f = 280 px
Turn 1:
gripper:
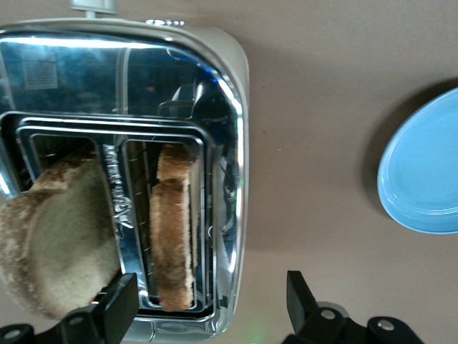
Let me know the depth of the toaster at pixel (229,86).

~13.5 cm

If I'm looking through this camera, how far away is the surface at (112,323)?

~11.9 cm

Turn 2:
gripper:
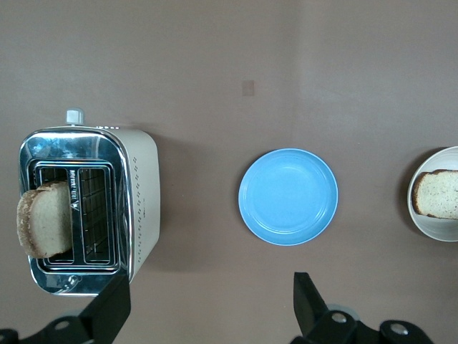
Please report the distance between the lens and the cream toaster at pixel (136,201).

~40.8 cm

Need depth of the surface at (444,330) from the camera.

~62.4 cm

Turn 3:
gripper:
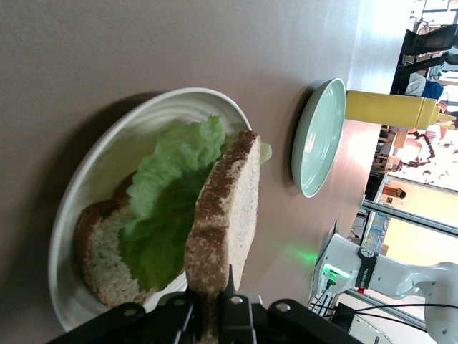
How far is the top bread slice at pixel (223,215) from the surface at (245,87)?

~18.0 cm

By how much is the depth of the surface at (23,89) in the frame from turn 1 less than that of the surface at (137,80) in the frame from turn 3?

3.7 cm

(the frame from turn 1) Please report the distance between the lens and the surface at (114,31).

~12.8 cm

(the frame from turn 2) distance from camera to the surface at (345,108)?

~54.6 cm

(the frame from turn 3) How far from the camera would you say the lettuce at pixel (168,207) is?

~17.3 cm

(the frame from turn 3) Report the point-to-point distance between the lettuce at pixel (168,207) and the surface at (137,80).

~8.3 cm

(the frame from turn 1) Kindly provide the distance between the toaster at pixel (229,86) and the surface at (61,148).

~11.4 cm

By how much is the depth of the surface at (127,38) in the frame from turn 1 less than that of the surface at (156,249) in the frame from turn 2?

46.1 cm

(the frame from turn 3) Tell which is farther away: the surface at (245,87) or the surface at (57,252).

the surface at (245,87)

